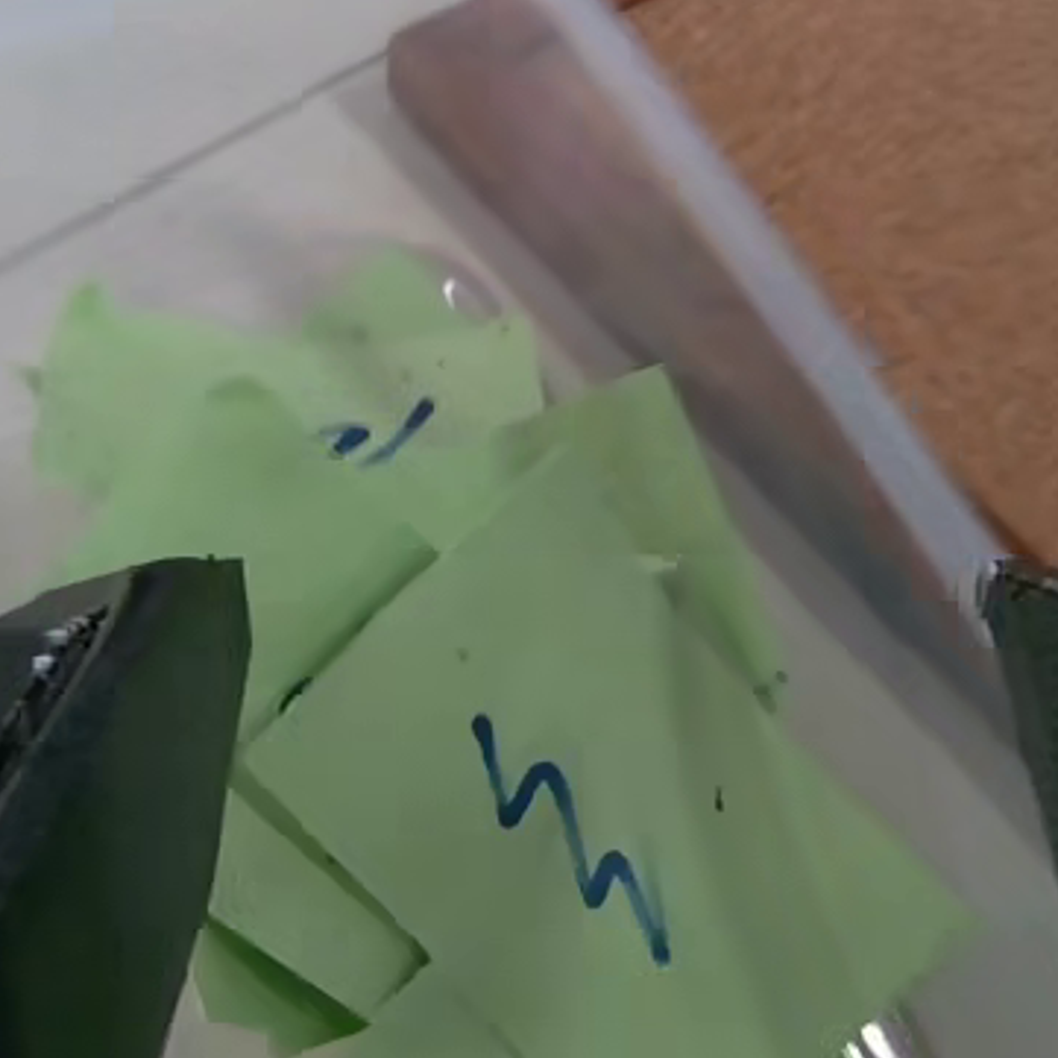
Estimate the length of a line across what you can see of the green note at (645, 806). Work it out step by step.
Actual size ~ 5.0 cm
Edges: (458, 983), (755, 704)
Size in the image = sqrt((755 - 458)**2 + (983 - 704)**2) = 407 px
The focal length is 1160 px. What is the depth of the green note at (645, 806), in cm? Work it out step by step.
Depth = focal length * actual size / size in the image = 1160 * 5.0 / 407 = 14.3 cm
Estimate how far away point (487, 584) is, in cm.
14.3
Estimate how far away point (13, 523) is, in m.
0.179
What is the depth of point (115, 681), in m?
0.072
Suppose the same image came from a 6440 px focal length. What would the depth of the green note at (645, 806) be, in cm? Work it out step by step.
Depth = focal length * actual size / size in the image = 6440 * 5.0 / 407 = 79.1 cm
